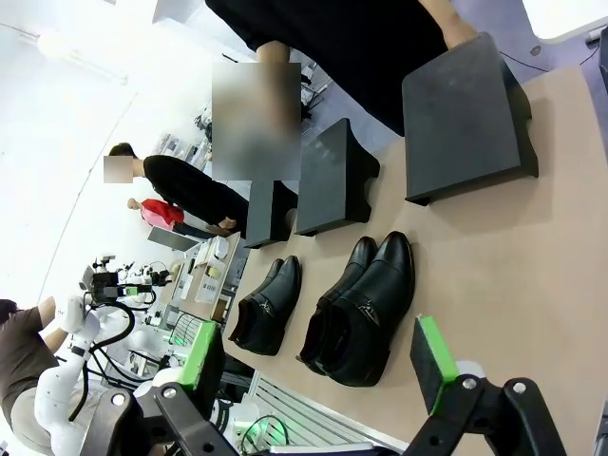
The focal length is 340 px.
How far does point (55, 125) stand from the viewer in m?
4.154

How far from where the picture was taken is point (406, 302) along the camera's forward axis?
1.739 feet

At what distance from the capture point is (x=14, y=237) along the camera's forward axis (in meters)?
3.665

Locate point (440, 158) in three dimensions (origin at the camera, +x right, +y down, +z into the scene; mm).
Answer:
(207, -118, 492)

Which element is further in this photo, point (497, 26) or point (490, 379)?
point (497, 26)

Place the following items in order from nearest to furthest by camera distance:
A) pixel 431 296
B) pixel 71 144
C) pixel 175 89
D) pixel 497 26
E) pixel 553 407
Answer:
pixel 553 407, pixel 431 296, pixel 497 26, pixel 71 144, pixel 175 89

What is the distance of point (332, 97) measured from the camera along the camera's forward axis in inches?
140.77

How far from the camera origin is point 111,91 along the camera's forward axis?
474.3 cm

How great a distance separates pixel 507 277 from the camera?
1.297 feet

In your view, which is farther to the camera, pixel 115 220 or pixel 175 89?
pixel 175 89

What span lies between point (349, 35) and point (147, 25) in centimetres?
446.3

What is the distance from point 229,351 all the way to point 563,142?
109.9 centimetres

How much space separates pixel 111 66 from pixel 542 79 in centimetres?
592.7

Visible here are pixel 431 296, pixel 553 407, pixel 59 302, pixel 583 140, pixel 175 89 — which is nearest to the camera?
pixel 553 407

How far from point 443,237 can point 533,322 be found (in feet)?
0.720

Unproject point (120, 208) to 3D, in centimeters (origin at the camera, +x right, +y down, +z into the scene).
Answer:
(-285.5, -41.2, 480.5)

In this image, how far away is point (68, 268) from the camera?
4158mm

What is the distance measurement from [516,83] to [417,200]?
26.0cm

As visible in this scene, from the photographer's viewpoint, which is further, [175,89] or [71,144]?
[175,89]

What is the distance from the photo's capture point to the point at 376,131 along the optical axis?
2.473m

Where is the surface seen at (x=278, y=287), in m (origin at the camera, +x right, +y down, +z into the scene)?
(-0.067, 0.133, 0.870)

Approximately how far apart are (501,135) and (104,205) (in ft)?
17.665

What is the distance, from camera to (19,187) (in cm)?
376.6
